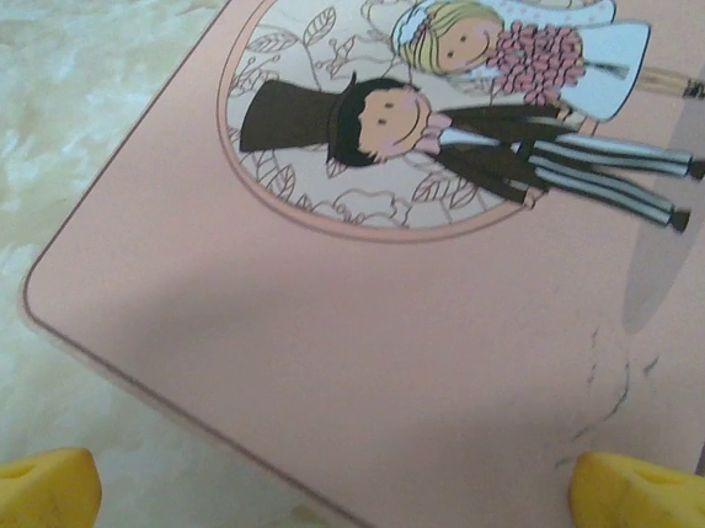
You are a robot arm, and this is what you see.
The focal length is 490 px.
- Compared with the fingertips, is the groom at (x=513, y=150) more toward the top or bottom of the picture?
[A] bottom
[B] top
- [B]
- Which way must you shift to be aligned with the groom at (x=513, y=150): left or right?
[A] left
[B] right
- [B]
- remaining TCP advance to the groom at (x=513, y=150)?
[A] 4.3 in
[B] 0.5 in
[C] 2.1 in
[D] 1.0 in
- [C]
